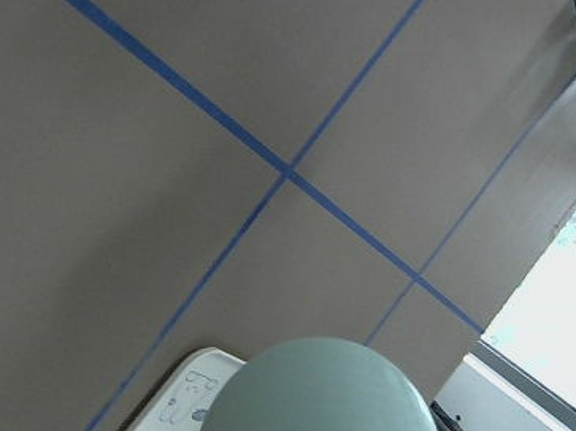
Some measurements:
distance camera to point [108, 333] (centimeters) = 69.9
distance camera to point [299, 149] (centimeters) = 74.0
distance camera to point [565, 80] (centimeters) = 111.1
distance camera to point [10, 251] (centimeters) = 55.7
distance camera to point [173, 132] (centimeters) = 60.4
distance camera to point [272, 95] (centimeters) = 66.3
